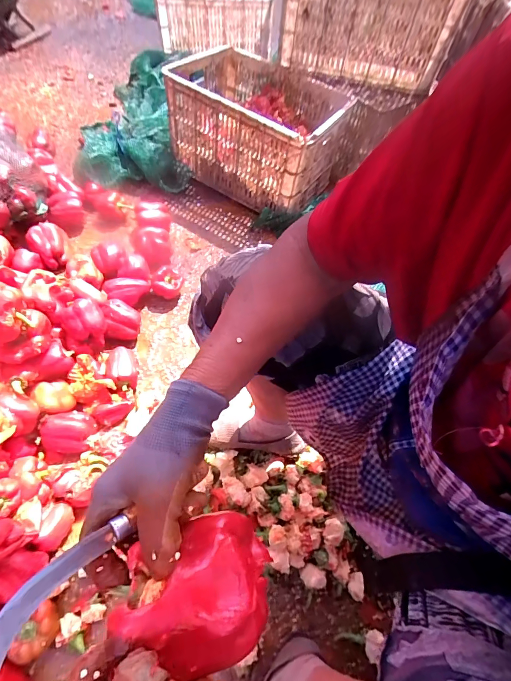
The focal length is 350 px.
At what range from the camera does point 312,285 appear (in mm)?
323

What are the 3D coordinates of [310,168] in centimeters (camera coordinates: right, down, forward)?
(17.3, -53.7, 110.0)

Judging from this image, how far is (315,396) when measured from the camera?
1.516 feet

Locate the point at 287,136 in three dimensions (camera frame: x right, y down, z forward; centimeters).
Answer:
(8.5, -54.6, 94.3)

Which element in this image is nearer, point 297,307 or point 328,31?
point 297,307

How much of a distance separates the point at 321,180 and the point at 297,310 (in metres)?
1.126

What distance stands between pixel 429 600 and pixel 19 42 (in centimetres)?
281.0

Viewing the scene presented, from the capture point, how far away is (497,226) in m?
0.199

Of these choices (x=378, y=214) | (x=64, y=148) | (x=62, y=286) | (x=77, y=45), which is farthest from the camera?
(x=77, y=45)

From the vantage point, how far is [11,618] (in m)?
0.209

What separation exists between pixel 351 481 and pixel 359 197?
0.418 meters

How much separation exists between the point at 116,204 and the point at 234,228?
382 mm

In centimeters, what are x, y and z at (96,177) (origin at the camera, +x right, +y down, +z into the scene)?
(-51.3, -52.6, 113.3)

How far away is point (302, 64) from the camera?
1.128 meters

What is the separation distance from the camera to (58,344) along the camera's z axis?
2.559 feet

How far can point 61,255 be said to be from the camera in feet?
3.280

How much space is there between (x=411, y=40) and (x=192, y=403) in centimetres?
131.3

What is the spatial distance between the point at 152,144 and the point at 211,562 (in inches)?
50.93

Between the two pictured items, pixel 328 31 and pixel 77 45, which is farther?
pixel 77 45

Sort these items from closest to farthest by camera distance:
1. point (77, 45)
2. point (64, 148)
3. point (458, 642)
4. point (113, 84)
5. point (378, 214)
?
point (378, 214) < point (458, 642) < point (64, 148) < point (113, 84) < point (77, 45)

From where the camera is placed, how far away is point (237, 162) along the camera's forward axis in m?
1.134

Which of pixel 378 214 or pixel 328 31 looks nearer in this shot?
pixel 378 214

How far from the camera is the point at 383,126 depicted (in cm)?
117.0
